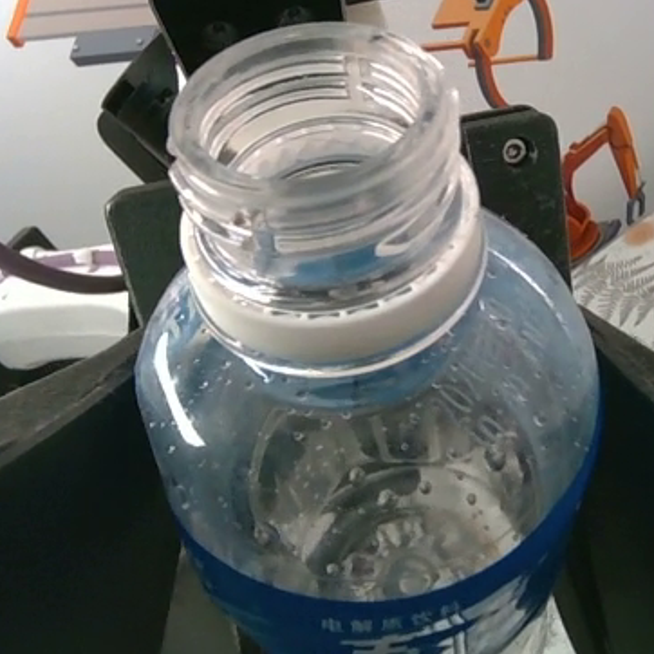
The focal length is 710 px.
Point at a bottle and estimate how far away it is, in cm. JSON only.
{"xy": [365, 367], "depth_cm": 8.2}
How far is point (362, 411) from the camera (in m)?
0.088
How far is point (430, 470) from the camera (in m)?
0.088
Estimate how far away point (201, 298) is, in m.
0.083
